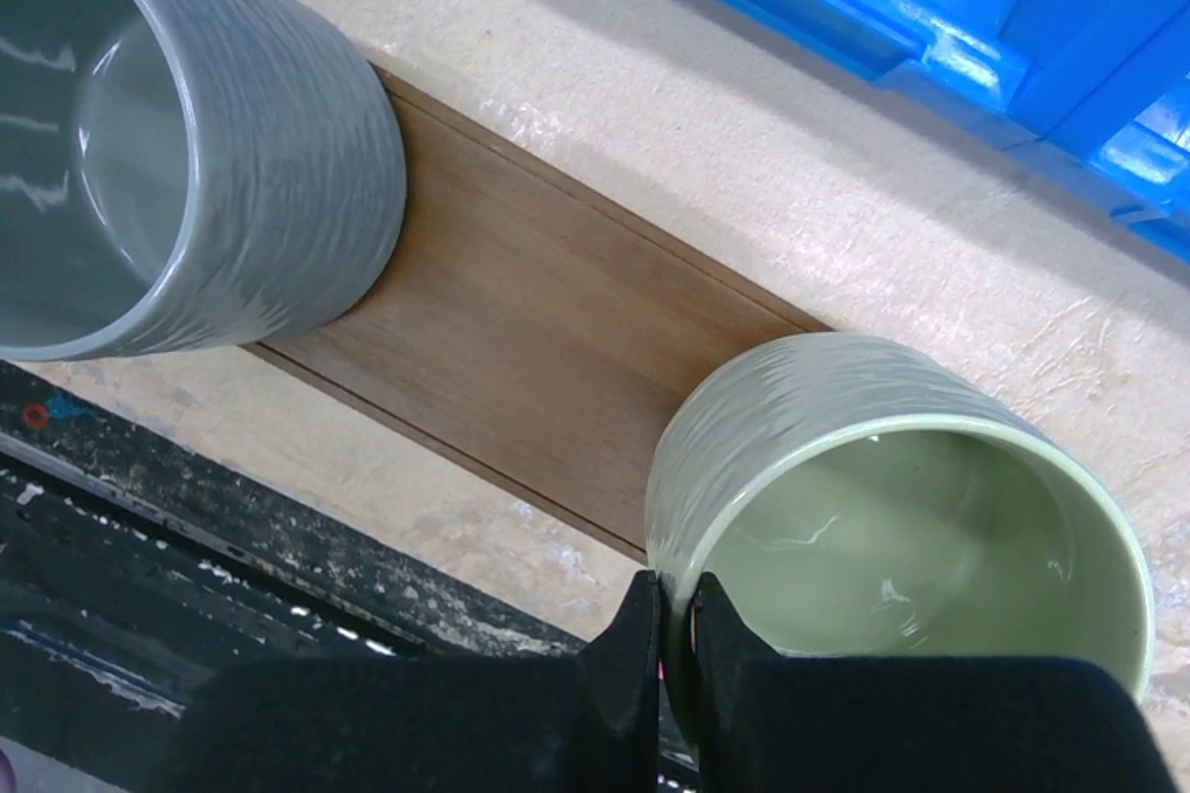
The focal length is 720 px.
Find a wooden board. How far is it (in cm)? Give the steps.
Location: (531, 342)
Edge pixels: (455, 462), (604, 199)
Apparent size = sqrt((604 - 455)**2 + (462 - 199)**2) = 302 px
Actual size ~ 10.2 cm
Distance from the camera = focal length * actual size / apparent size = 720 * 10.2 / 302 = 24.3 cm
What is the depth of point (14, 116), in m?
0.188
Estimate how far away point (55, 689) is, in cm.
28.7
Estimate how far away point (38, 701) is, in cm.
28.8
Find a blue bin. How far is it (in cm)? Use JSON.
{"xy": [1187, 106], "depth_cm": 23.2}
